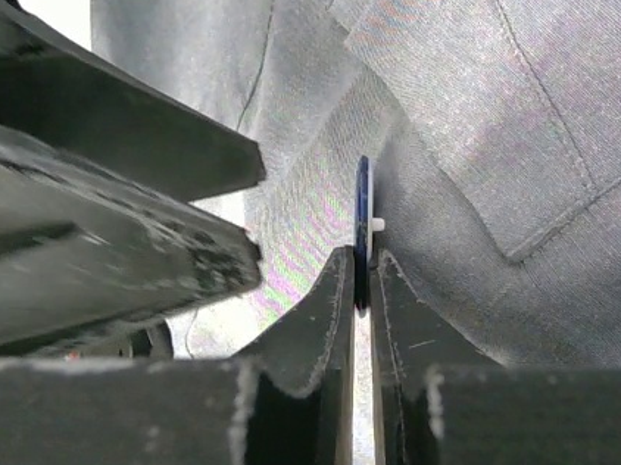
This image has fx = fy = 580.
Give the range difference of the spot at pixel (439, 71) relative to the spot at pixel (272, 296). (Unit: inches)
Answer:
-2.5
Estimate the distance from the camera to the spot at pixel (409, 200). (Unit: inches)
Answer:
5.8
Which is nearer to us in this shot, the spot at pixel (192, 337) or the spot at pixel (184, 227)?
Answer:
spot at pixel (184, 227)
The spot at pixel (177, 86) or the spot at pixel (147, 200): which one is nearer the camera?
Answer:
spot at pixel (147, 200)
